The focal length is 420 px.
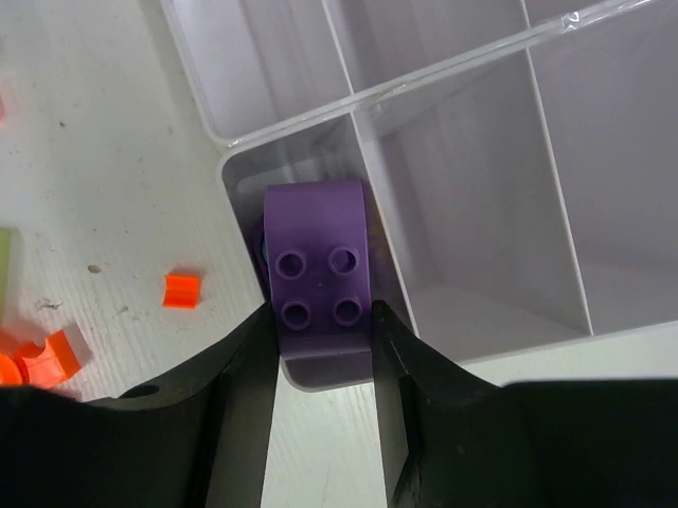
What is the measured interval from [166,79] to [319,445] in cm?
21.2

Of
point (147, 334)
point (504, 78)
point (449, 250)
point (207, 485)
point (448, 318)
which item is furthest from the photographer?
point (449, 250)

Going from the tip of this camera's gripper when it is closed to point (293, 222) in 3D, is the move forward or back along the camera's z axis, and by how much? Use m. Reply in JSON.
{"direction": "back", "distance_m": 0.018}

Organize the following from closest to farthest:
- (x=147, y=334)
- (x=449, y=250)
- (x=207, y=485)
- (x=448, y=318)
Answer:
(x=207, y=485) → (x=448, y=318) → (x=147, y=334) → (x=449, y=250)

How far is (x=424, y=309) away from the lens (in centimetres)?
20.6

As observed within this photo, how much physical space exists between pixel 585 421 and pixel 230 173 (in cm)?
14.0

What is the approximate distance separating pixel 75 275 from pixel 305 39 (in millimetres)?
167

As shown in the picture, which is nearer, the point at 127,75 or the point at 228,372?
the point at 228,372

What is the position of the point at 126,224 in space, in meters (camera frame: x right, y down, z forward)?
(-0.108, -0.016, 0.209)

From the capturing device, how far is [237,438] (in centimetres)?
8.4

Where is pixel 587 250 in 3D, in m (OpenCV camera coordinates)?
(0.106, -0.003, 0.179)

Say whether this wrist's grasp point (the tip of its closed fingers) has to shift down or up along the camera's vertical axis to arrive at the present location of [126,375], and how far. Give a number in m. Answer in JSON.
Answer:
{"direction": "down", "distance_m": 0.042}

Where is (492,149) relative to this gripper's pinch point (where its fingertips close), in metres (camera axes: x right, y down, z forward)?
(0.062, -0.059, 0.007)

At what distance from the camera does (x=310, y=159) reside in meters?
0.18

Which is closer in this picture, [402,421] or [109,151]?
[402,421]

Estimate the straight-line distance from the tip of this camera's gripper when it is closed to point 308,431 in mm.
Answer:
119

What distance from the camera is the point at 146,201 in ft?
0.69

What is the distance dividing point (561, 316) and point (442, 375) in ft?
0.28

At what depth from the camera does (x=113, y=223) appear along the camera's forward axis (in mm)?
208

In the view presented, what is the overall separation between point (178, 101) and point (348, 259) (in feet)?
0.45

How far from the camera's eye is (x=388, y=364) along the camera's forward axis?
0.09 metres

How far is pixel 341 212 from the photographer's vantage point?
13.2 centimetres

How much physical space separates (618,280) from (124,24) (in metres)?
0.25

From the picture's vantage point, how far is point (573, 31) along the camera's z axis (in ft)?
0.40

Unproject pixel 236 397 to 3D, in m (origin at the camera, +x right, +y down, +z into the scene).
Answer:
(-0.021, 0.028, 0.083)

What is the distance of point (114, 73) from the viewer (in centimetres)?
20.2

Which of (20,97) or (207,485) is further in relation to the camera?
(20,97)
